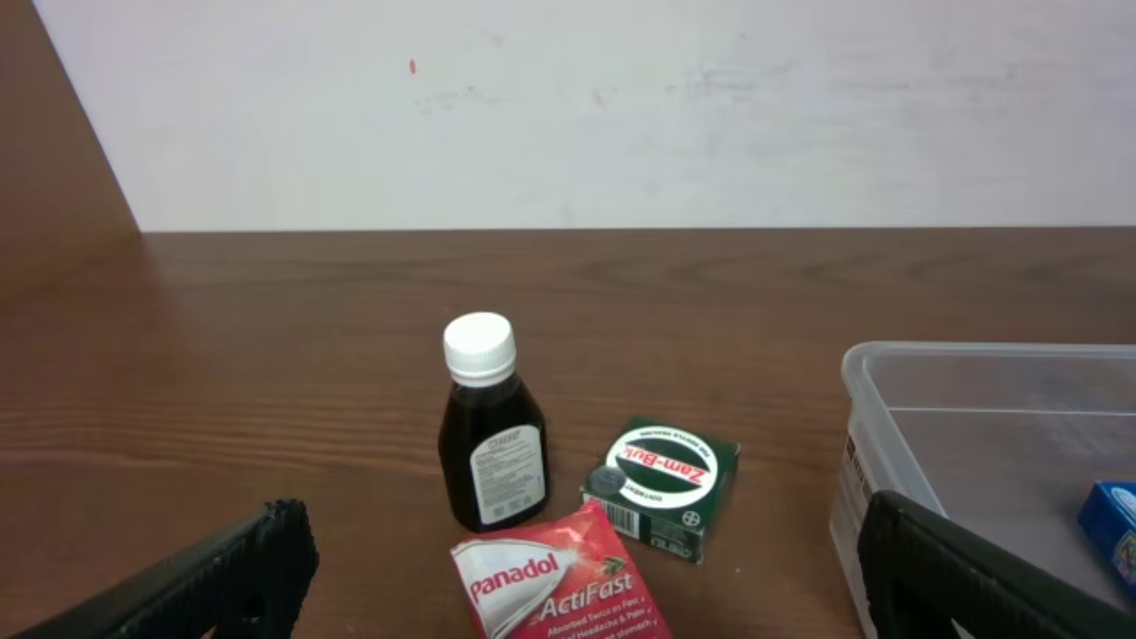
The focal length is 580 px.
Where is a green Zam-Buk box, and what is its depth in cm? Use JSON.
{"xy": [661, 480], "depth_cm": 28.3}
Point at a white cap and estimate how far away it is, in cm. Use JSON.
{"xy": [480, 345], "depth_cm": 24.3}
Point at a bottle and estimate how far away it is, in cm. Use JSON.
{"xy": [490, 437], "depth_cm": 25.7}
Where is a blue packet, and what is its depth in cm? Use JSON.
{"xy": [1106, 517], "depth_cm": 25.6}
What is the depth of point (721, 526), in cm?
29.1
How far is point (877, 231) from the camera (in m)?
0.583
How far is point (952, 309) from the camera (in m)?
0.455
